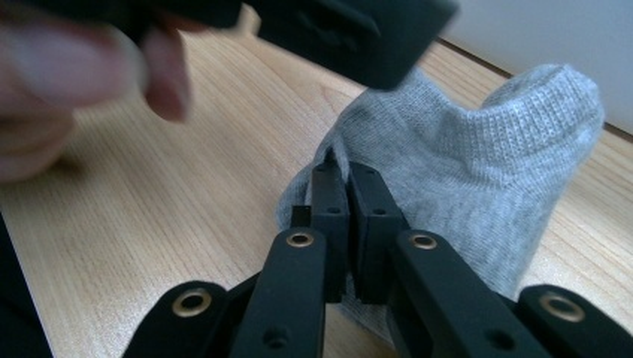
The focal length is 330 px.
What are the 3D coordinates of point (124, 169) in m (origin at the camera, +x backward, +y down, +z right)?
(-0.136, -0.004, -0.081)

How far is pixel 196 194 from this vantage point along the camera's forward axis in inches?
5.05

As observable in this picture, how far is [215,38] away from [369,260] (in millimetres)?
158

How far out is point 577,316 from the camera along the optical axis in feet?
0.17

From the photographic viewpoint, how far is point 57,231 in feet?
0.40

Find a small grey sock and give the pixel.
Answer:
(484,149)

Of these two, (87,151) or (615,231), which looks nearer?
(615,231)

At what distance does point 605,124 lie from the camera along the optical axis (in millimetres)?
138

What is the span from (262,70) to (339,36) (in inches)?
4.07

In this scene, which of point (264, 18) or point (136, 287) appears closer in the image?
point (264, 18)

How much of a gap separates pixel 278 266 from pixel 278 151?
0.08 meters

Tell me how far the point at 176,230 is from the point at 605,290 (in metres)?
0.15

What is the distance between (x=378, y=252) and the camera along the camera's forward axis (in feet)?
0.25

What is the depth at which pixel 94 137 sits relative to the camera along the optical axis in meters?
0.14

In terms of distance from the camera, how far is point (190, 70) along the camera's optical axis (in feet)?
0.55

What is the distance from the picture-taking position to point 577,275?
10.7 centimetres

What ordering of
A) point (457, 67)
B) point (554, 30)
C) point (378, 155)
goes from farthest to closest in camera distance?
point (457, 67)
point (554, 30)
point (378, 155)

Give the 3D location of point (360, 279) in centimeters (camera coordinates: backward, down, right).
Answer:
(-7.6, 2.4, 1.0)
